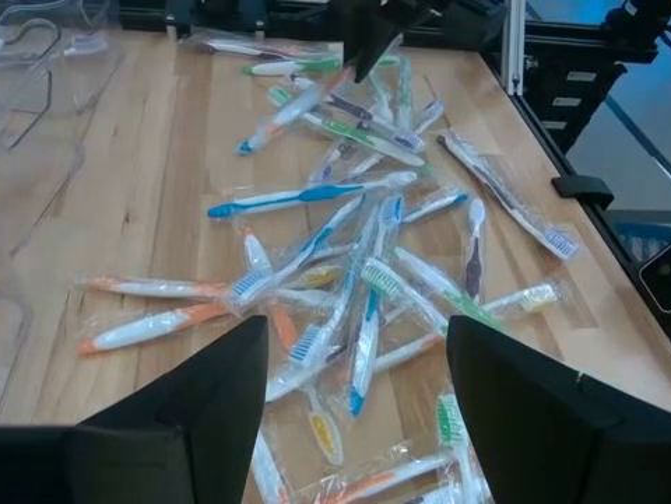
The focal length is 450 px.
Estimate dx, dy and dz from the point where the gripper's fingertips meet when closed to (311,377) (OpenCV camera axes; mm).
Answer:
(-23, 56, 167)

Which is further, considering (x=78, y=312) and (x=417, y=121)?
(x=417, y=121)

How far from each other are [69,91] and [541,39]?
623 millimetres

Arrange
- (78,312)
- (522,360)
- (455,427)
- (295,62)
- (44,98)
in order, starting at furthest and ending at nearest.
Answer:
1. (295,62)
2. (44,98)
3. (78,312)
4. (455,427)
5. (522,360)

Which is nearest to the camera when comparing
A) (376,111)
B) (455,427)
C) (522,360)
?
(522,360)

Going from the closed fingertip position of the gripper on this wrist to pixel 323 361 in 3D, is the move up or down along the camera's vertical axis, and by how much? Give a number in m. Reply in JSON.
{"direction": "down", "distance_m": 0.048}

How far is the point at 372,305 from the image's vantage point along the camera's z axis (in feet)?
0.999

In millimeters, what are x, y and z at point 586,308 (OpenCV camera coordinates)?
(202, 46, 368)

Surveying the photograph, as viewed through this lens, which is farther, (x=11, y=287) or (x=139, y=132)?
(x=139, y=132)

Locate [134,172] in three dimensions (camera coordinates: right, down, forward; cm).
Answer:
(-17.8, -7.0, 39.7)

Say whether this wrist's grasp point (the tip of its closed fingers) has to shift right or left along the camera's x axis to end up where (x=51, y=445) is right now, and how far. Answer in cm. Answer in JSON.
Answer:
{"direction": "left", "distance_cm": 2.9}

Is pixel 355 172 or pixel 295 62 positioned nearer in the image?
pixel 355 172

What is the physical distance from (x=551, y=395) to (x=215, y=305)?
10.69 inches

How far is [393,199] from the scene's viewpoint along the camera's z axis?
0.378 metres

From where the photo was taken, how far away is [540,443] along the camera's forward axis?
71mm

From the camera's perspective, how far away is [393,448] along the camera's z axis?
0.891 ft

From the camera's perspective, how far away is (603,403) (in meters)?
0.066

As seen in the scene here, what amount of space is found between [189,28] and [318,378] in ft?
1.576

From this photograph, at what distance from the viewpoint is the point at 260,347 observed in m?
0.090

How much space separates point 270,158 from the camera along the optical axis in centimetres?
43.3

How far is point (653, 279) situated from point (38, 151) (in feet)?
1.768

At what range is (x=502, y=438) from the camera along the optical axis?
8.1 cm

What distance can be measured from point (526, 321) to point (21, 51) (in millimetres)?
449

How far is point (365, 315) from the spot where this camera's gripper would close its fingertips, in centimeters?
19.3

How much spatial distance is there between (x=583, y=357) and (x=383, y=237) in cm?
17.3

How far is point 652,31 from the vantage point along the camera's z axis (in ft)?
2.184

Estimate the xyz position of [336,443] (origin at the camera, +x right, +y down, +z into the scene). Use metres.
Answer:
(0.000, 0.111, 0.262)
